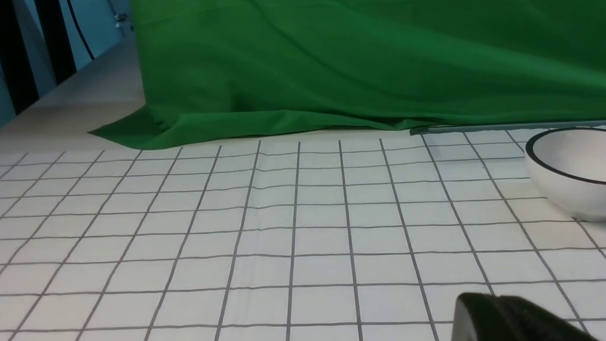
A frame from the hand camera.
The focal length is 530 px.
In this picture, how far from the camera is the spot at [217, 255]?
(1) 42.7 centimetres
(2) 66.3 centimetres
1
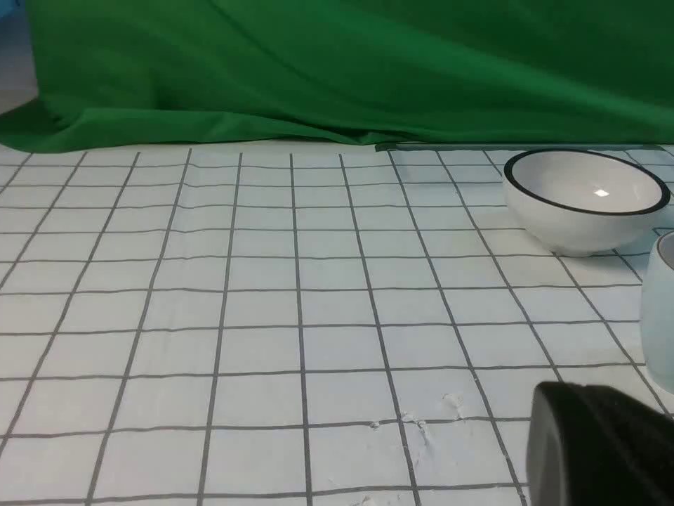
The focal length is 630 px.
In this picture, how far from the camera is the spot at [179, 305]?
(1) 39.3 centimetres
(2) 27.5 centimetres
1
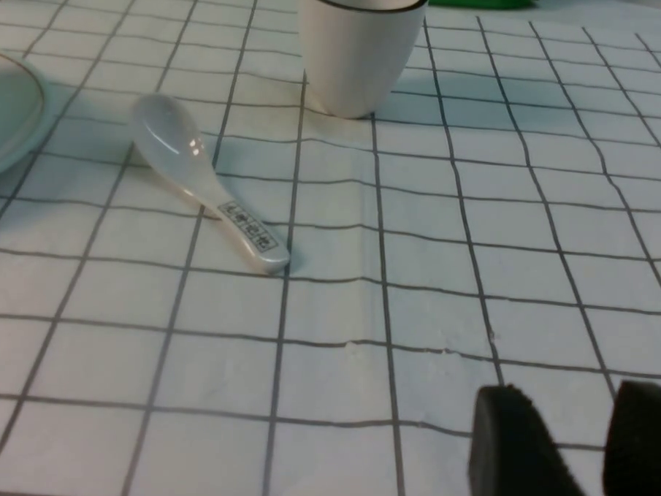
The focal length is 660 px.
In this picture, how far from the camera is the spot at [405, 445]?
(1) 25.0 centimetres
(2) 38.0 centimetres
1
